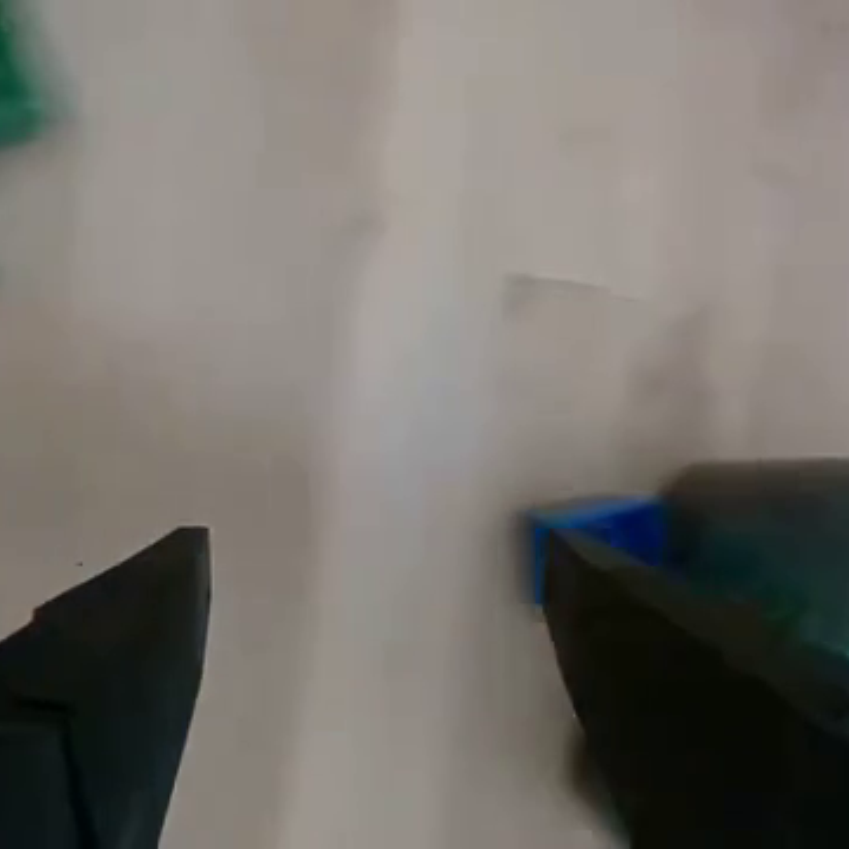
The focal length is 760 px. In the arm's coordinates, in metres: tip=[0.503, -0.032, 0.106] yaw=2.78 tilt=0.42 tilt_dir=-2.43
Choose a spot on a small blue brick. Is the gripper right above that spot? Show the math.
Small blue brick: at (637, 529)
Where the gripper would land: (271, 496)
Error right in the picture ≈ 0.110 m
Error up in the picture ≈ -0.010 m
Picture right, in the arm's axes = (cos(yaw), sin(yaw)) = (cos(2.78), sin(2.78)) = (-0.935, 0.354)
Picture up, in the arm's axes = (-sin(yaw), cos(yaw)) = (-0.354, -0.935)
Move = error right × picture right + error up × picture up = 0.110 × (-0.935, 0.354) + (-0.010) × (-0.354, -0.935) = (-0.099, 0.048) m
Target = tip + move = (0.503, -0.032) + (-0.099, 0.048) = (0.404, 0.016) m
Distance to move = √((-0.099)² + 0.048²) = 0.110 m
Lined up (within 0.02 m)? 0.110 ≥ 0.02, so no
